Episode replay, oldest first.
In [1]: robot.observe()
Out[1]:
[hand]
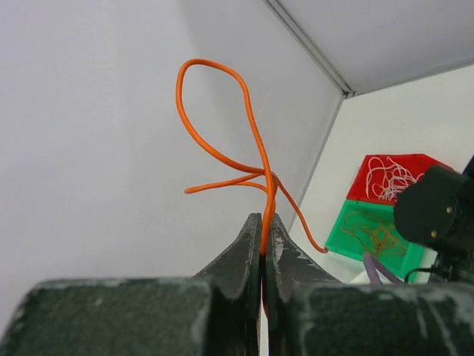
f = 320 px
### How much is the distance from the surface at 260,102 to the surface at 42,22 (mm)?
513

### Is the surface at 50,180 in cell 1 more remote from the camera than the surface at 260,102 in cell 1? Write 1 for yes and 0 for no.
0

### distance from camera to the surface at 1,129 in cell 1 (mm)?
601

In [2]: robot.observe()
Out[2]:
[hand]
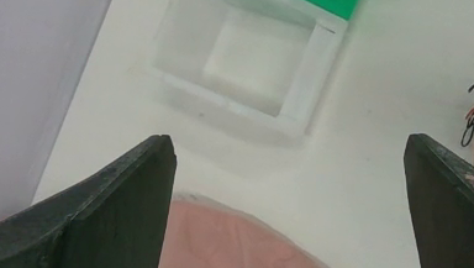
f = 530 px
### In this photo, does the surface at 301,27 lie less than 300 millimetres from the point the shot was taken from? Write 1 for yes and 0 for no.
0

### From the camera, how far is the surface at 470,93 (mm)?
437

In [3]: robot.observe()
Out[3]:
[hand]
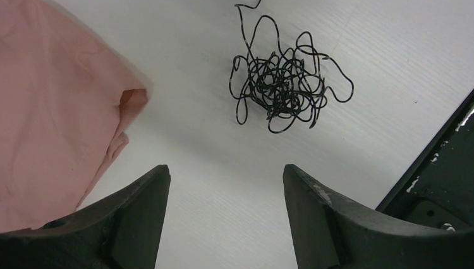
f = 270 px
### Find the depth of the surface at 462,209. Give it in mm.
258

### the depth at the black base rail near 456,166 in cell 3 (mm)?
254

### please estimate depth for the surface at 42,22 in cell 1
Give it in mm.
642

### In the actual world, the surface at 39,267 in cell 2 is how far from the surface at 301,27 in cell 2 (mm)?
497

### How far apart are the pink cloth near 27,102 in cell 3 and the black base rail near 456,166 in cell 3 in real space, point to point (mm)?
415

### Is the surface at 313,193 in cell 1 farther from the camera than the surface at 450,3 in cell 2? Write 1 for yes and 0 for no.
1

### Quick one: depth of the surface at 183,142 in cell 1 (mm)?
776

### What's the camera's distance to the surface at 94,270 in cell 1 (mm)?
661

